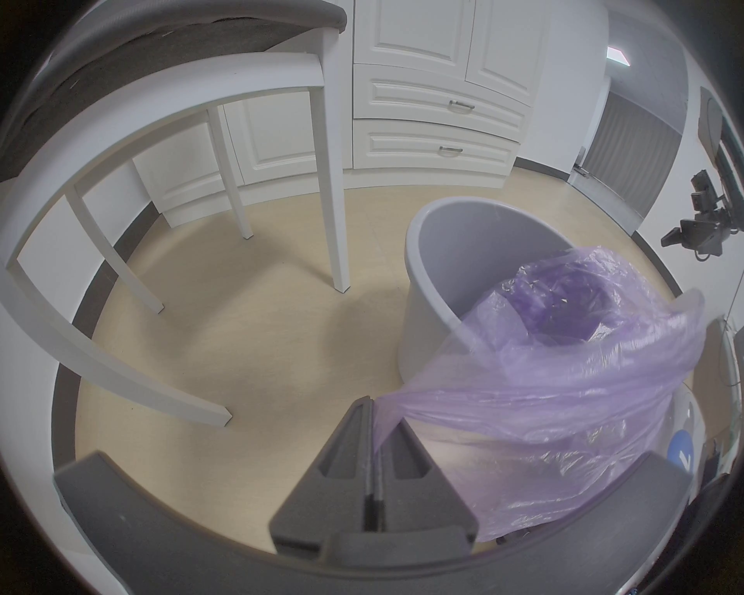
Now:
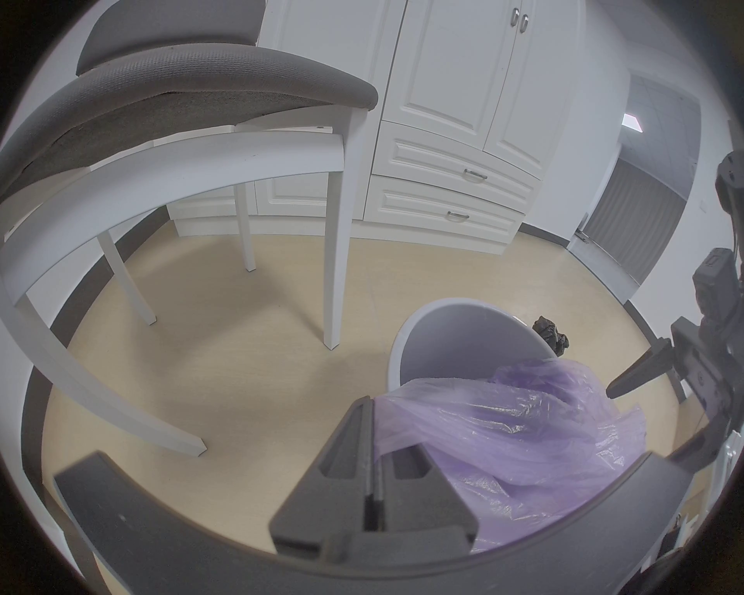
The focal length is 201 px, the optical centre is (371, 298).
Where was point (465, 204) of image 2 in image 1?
[457, 137]
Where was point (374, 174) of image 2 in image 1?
[357, 118]
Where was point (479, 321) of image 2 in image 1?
[492, 222]
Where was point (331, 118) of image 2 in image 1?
[304, 44]
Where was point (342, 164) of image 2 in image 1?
[321, 80]
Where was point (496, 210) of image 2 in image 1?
[489, 140]
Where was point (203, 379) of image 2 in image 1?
[218, 347]
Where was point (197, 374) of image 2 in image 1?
[212, 345]
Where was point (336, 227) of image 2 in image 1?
[326, 146]
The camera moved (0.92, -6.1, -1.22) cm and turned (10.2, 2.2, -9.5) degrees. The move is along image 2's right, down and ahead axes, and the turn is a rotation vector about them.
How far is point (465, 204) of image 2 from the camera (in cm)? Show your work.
In image 1: (457, 137)
Lens distortion: too large to triangulate
Depth by eye ≈ 74.5 cm
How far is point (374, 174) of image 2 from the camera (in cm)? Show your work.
In image 1: (357, 118)
Lens distortion: too large to triangulate
Depth by eye ≈ 62.8 cm
